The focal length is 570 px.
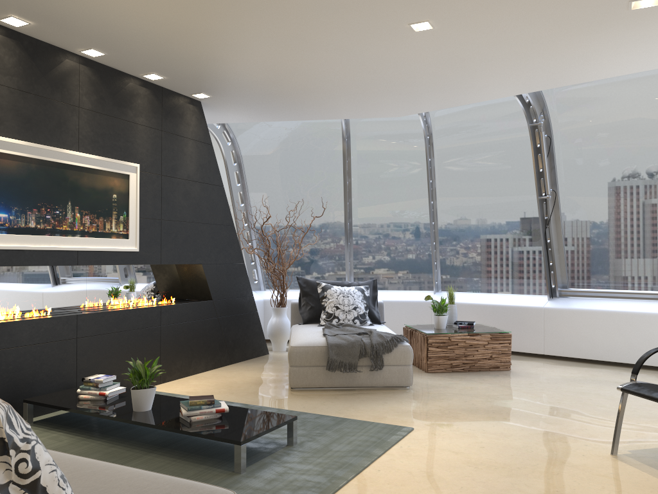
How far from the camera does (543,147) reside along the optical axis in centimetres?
665

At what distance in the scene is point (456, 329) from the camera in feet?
21.1

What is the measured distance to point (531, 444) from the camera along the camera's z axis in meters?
3.74

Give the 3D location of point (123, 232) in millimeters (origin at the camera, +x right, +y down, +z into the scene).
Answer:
(-1843, -130, 5115)

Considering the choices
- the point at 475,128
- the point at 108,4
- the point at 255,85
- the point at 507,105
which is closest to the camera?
the point at 108,4

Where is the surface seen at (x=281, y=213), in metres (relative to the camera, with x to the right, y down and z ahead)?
(-0.70, -0.50, 8.40)

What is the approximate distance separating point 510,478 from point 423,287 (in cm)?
536

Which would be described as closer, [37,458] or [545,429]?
[37,458]

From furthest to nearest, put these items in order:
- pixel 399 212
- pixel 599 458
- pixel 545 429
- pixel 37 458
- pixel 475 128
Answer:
pixel 399 212
pixel 475 128
pixel 545 429
pixel 599 458
pixel 37 458

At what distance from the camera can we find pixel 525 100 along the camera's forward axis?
22.0ft

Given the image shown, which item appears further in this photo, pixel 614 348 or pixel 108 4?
pixel 614 348

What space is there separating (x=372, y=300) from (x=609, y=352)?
2.74 metres

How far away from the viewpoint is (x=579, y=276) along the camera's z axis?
279 inches

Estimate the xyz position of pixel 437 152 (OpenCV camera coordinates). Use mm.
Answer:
(1497, -1302, 7831)

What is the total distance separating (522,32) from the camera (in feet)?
13.9

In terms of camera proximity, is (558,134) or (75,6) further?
(558,134)

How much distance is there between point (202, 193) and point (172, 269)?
0.90 m

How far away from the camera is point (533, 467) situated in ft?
10.9

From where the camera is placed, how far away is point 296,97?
596cm

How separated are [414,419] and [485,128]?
4317 millimetres

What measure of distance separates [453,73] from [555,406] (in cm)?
302

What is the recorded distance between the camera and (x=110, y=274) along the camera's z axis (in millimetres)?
5454

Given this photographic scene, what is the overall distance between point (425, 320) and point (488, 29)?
455 cm
